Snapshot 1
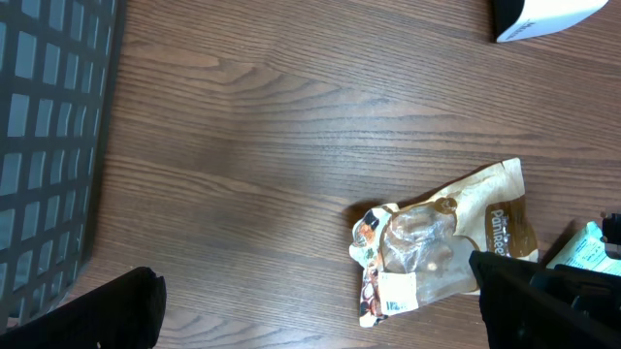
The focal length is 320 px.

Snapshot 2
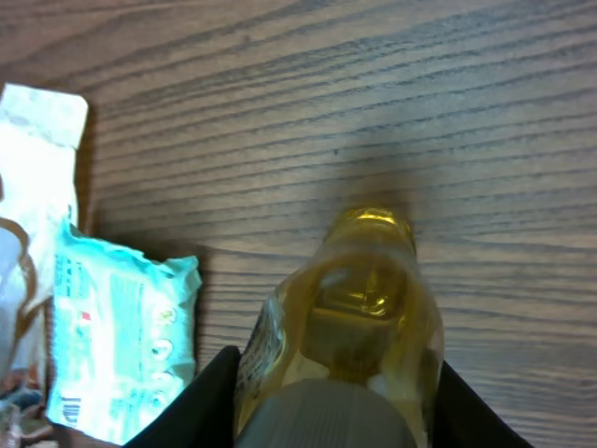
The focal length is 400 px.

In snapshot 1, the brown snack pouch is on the right.
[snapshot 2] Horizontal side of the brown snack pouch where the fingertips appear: right
